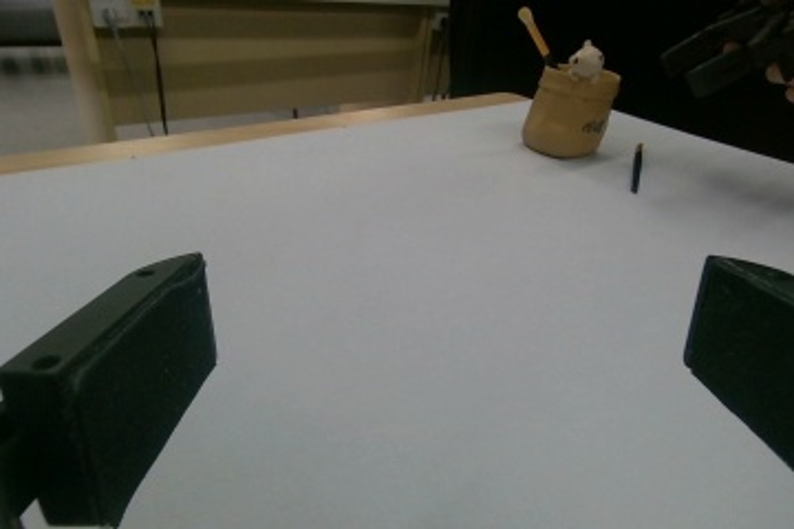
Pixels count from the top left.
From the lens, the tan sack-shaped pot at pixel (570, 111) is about 447 millimeters away.
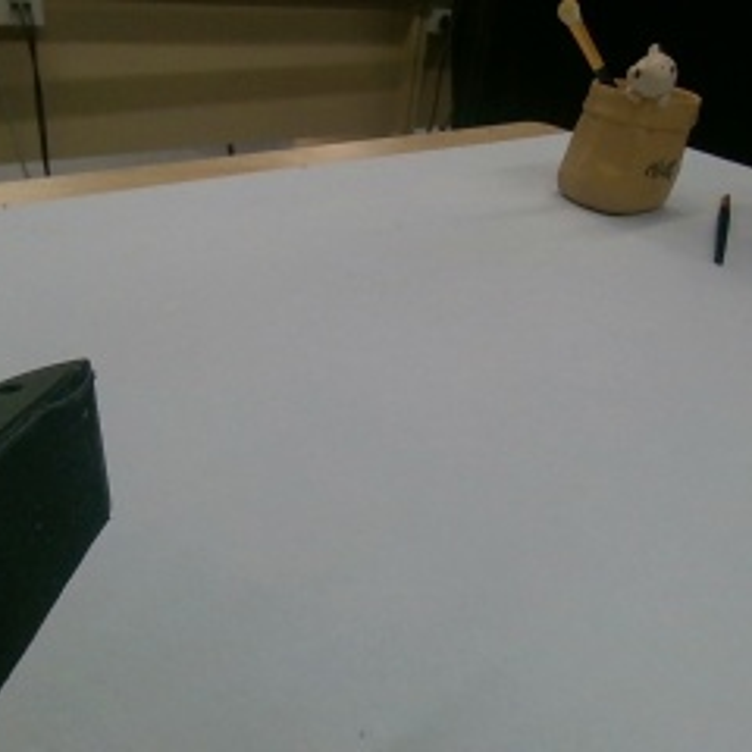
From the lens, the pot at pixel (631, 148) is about 443 millimeters away.
